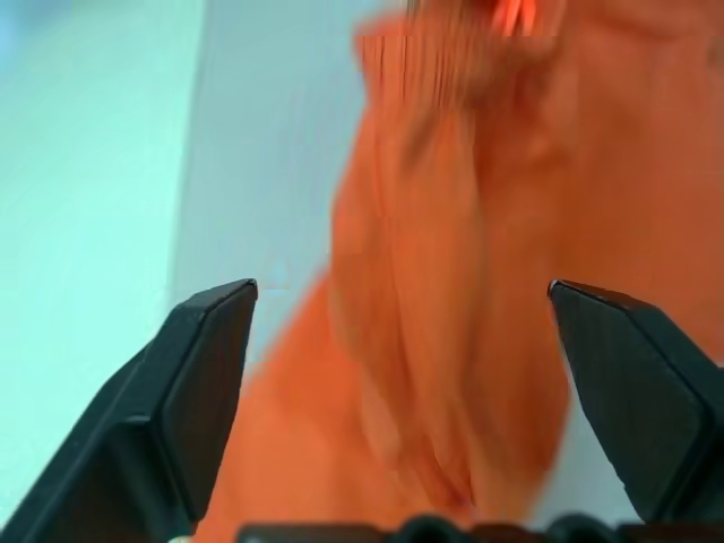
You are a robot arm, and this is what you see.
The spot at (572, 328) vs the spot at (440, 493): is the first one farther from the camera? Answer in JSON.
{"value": false}
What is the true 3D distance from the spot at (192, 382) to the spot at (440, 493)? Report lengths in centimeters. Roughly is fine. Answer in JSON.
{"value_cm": 11}
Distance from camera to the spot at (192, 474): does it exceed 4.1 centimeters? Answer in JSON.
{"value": true}
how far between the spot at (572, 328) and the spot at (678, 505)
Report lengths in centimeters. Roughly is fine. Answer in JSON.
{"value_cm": 4}
